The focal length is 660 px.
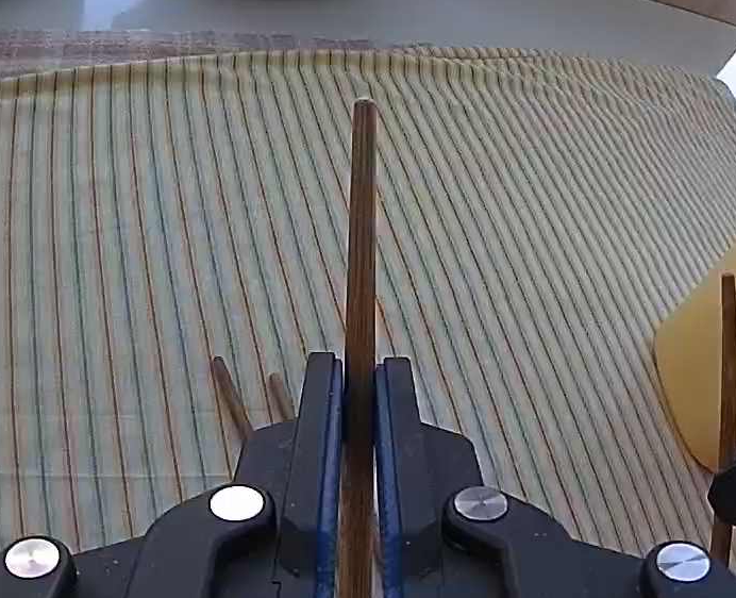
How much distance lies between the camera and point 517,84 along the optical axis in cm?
40.3

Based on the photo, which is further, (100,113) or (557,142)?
(557,142)

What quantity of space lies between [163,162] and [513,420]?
191mm

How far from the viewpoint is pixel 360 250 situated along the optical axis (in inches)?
5.55

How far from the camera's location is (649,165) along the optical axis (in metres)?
0.408

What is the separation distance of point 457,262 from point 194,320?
0.415 ft

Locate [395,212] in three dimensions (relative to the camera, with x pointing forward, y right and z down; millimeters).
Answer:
(311, 13, -41)

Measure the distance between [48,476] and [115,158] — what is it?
147 millimetres

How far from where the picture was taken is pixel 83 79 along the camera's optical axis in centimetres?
29.0

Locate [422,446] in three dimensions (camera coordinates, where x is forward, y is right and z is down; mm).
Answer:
(95, 8, 22)

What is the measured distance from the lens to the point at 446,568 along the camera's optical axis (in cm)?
7.5

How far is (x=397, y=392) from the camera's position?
108 millimetres

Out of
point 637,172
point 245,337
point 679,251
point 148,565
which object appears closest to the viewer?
point 148,565

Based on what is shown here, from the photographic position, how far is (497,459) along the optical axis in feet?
0.844

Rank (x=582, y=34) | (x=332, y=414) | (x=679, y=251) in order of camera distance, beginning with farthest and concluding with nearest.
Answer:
1. (x=582, y=34)
2. (x=679, y=251)
3. (x=332, y=414)

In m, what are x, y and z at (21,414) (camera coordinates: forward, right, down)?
(0.204, -0.119, 0.044)

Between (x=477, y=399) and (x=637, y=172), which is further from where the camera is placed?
(x=637, y=172)

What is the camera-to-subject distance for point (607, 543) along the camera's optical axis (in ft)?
0.816

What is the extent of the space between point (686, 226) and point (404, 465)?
1.186 feet

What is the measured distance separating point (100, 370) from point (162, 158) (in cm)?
10.9

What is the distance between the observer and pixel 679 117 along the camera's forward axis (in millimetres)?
457

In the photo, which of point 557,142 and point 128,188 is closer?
point 128,188

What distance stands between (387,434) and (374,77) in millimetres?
303
